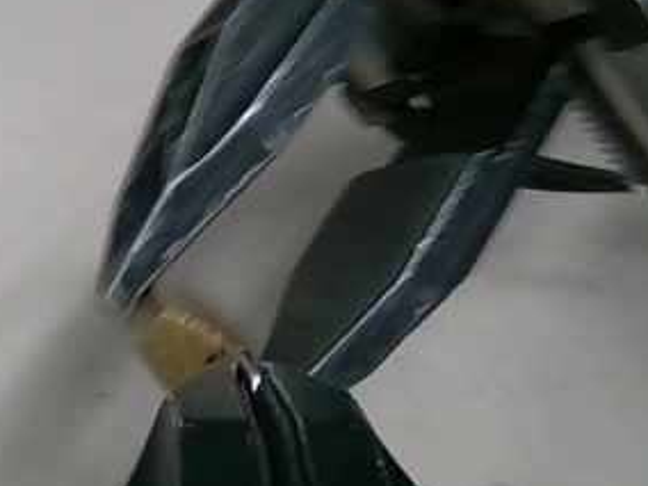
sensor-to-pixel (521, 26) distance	138 millimetres.
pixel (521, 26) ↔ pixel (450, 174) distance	25 millimetres.
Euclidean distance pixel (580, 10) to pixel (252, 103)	52 millimetres.
